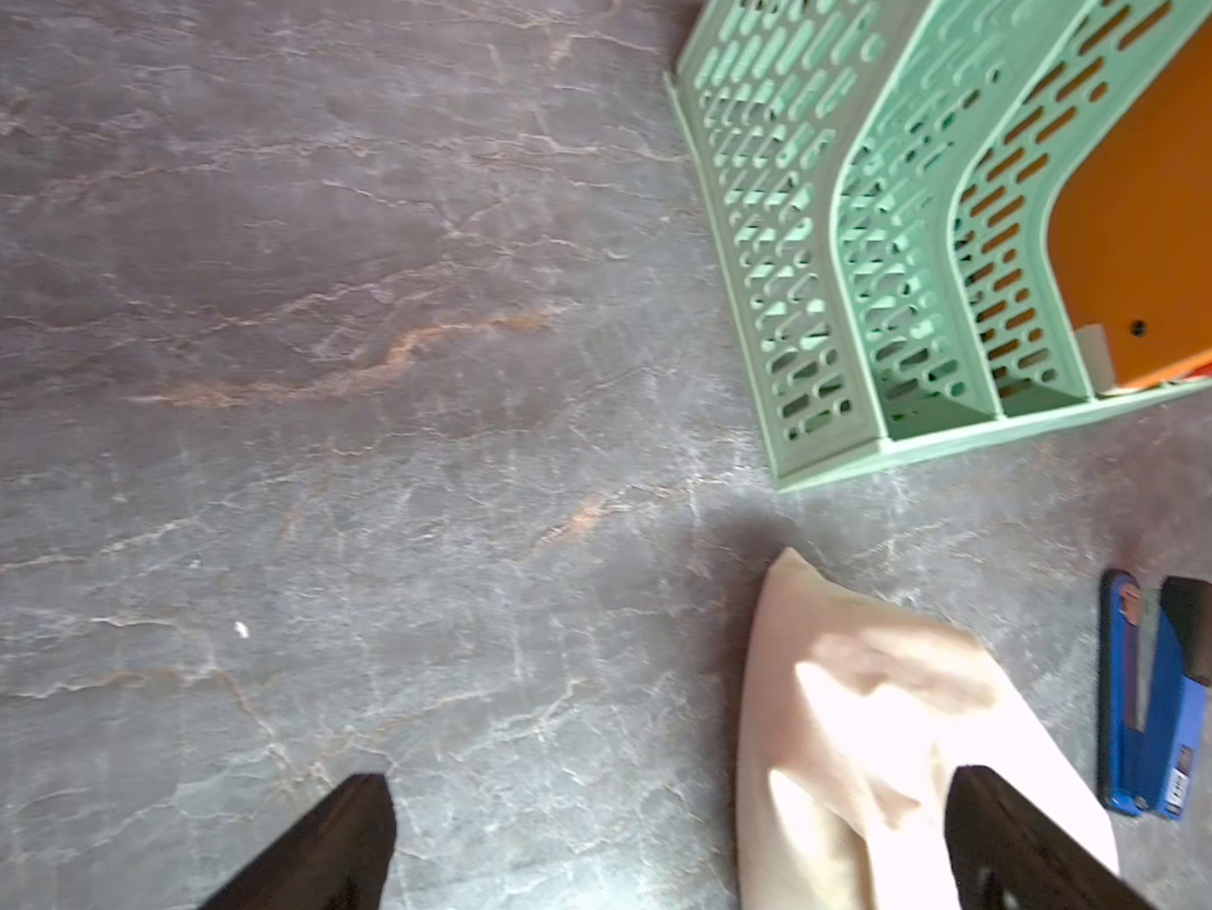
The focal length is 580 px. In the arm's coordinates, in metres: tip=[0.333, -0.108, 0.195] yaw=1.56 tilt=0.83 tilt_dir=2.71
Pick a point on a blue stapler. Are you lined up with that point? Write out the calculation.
Blue stapler: at (1150, 754)
Where the gripper would land if lowered vertically: (502, 698)
Gap right in the picture ≈ 0.407 m
Gap up in the picture ≈ -0.047 m
Picture right, in the arm's axes = (cos(yaw), sin(yaw)) = (cos(1.56), sin(1.56)) = (0.011, 1.000)
Picture up, in the arm's axes = (-sin(yaw), cos(yaw)) = (-1.000, 0.011)
Move = gap right · picture right + gap up · picture up = 0.407 · (0.011, 1.000) + (-0.047) · (-1.000, 0.011) = (0.051, 0.406) m
Target = tip + move = (0.333, -0.108) + (0.051, 0.406) = (0.384, 0.298) m
Length of the move = √(0.051² + 0.406²) = 0.409 m
Lined up (within 0.02 m)? 0.409 ≥ 0.02, so no
